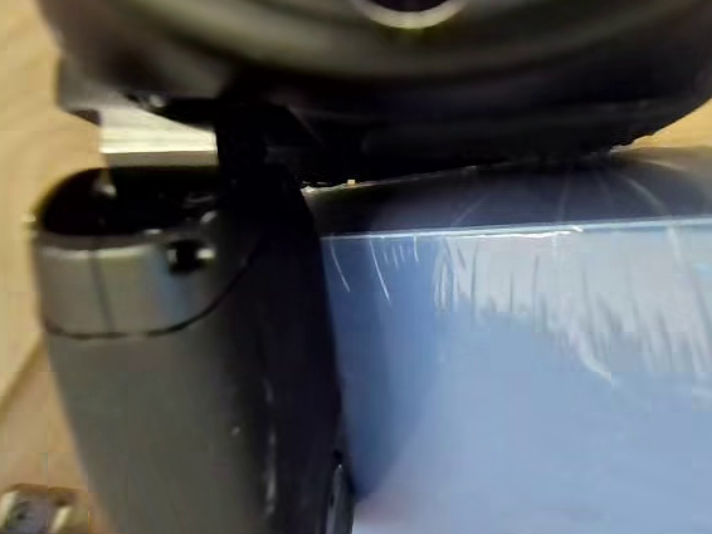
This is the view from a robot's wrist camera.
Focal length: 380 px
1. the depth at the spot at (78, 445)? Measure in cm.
The depth is 3.7cm.
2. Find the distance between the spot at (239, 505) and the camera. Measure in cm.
The depth is 4.0cm.
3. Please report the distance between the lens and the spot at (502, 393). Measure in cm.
7.3cm from the camera.
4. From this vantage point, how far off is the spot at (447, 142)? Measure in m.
The spot at (447, 142) sits about 0.063m away.
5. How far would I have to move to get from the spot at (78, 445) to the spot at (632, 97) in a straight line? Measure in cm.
Close to 8.3cm.
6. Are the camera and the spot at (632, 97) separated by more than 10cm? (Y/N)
N.
